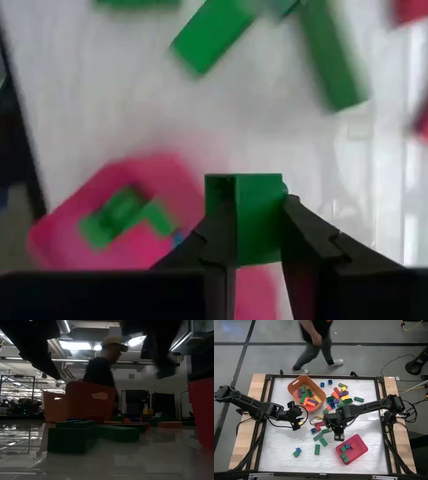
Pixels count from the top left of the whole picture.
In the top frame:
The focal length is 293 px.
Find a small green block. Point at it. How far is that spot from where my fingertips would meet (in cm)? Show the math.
Where the fingertips would meet: pixel (253, 210), depth: about 10.9 cm
Small green block: pixel (245, 219), depth: about 9.3 cm
Forward = object depth - fingertip depth = 9.3 - 10.9 = -1.6 cm
Right of the fingertips: about -0.4 cm
Down from the fingertips: about 0.0 cm
Straight-line distance = sqrt(forward^2 + right^2 + down^2) = sqrt((-1.6)^2 + (-0.4)^2 + 0.0^2) = 1.6 cm
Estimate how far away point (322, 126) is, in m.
0.207
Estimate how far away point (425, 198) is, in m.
0.202
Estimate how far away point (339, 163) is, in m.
0.211
